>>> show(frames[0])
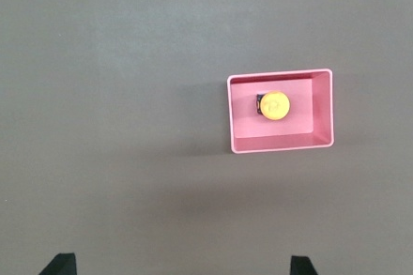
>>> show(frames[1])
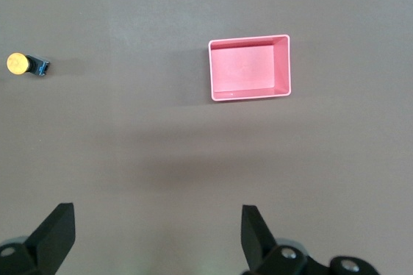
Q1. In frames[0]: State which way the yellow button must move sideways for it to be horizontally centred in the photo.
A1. left

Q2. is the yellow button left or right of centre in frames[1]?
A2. left

